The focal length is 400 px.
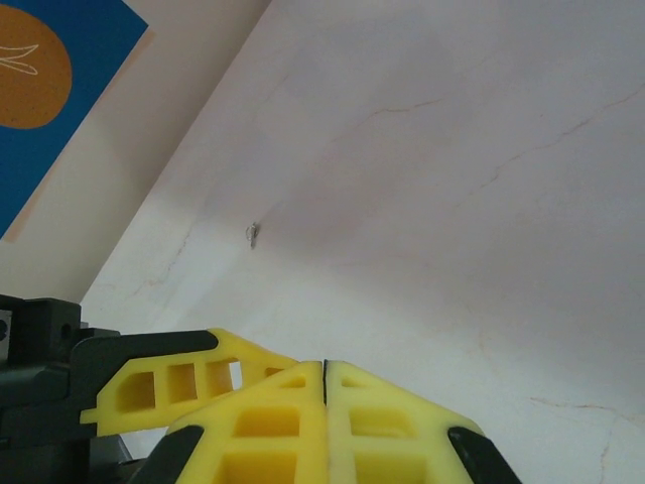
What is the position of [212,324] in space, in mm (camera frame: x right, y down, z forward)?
(-109, 83, 399)

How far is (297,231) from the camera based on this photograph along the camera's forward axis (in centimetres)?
38.6

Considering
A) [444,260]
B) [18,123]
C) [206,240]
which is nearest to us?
[444,260]

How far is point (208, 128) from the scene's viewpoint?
0.63 m

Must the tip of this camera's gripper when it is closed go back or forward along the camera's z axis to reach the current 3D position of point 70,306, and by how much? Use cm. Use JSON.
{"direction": "forward", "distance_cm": 4.6}

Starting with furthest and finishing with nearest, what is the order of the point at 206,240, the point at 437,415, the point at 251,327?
the point at 206,240
the point at 251,327
the point at 437,415

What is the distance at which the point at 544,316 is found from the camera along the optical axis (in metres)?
0.22

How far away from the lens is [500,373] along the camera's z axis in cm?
22.3

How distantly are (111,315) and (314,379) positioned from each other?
1.797 ft

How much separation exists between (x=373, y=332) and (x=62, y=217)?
0.57m

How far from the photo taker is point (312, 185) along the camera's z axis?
404 mm

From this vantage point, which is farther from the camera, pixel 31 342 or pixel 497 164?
pixel 497 164

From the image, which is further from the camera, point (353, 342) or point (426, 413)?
point (353, 342)

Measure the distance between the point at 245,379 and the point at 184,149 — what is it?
0.60 meters

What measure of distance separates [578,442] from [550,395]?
0.02m

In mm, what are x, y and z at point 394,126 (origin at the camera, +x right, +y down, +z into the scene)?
(69, -108, 371)

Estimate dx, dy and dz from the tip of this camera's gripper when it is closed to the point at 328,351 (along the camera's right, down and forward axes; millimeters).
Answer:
(4, 49, 207)

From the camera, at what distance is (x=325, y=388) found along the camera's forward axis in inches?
3.02

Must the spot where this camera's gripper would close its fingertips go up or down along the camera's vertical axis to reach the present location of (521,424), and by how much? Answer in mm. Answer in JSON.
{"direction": "down", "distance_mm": 62}

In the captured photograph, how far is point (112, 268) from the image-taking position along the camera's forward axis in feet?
2.00

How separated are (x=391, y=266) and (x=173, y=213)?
14.89 inches

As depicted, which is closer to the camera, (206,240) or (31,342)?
(31,342)

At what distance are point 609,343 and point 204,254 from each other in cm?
39.3

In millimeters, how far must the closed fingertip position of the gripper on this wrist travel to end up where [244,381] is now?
37

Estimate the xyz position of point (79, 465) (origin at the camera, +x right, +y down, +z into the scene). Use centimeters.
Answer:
(-7.7, 7.1, 12.5)

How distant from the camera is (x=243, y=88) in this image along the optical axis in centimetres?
62.3

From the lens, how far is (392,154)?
356mm
